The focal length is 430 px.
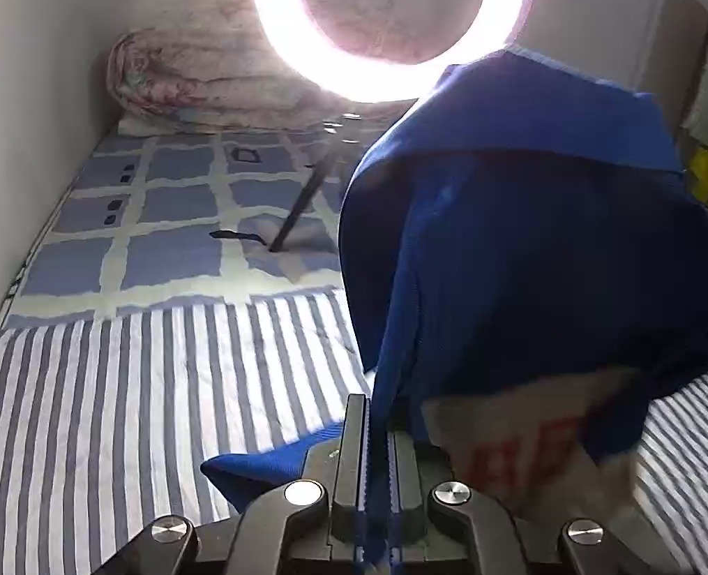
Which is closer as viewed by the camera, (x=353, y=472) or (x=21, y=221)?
(x=353, y=472)

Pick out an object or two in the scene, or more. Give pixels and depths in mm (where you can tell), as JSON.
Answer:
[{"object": "striped bed", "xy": [108, 417], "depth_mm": 310}, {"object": "blue garment", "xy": [547, 250]}]

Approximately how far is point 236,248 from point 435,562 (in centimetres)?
51.0

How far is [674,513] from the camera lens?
27.2 centimetres

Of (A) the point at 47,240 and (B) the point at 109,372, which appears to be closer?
(B) the point at 109,372

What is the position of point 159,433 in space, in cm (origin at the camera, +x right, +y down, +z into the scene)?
(-15.8, 11.6, 30.8)

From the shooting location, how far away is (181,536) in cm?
6.3

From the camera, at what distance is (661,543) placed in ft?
0.82

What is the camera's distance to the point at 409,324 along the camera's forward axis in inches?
4.31

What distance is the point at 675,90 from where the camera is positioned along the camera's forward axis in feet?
6.01

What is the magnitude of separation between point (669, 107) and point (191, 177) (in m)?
2.62

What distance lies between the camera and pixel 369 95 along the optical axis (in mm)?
380

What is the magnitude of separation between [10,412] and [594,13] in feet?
7.49

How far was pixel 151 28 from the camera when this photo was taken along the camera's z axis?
0.73 metres

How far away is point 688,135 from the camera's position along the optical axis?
1566 millimetres

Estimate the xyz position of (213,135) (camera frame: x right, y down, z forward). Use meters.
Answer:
(-0.315, -0.341, 0.887)

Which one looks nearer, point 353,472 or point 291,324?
point 353,472

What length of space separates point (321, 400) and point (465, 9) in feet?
1.29
